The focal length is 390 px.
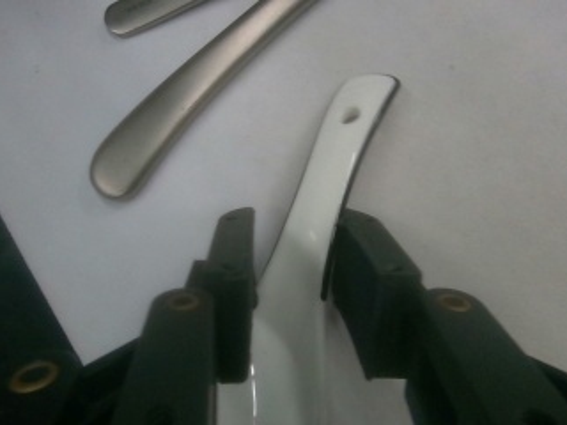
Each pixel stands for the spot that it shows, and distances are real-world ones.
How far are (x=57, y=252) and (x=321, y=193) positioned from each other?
3.28 inches

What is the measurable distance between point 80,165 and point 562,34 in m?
0.15

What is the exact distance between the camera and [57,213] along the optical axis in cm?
11.8

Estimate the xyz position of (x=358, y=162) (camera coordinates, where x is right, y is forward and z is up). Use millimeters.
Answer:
(20, 105, 14)

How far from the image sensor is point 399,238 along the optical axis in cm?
11.2

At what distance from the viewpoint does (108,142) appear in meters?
0.12

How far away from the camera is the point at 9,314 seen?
180mm

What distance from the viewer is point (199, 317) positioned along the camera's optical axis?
6.1cm

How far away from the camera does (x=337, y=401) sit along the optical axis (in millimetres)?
105

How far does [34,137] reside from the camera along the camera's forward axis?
122 mm

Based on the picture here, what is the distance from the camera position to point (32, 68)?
12.7 centimetres

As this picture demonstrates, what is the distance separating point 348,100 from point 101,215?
83mm

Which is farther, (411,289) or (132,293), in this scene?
(132,293)

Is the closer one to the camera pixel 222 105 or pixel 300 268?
pixel 300 268

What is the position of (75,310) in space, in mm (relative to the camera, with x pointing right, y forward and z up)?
(-63, 112, -30)

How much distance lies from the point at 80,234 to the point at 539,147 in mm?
140

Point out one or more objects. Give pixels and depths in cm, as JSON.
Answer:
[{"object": "white spoon", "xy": [328, 186], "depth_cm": 10.2}]

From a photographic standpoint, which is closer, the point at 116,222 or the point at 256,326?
the point at 256,326
